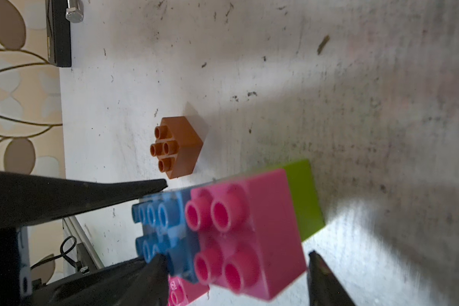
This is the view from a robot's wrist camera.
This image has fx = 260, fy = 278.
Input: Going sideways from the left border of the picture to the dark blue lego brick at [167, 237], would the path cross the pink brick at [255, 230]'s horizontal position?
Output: no
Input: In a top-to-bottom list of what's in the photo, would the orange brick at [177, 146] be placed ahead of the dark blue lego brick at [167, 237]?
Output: yes
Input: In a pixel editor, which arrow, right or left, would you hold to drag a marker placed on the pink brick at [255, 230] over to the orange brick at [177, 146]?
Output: left
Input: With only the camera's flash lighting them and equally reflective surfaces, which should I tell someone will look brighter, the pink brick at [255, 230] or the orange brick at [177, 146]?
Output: the pink brick
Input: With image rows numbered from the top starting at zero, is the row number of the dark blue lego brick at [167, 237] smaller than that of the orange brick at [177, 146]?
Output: no
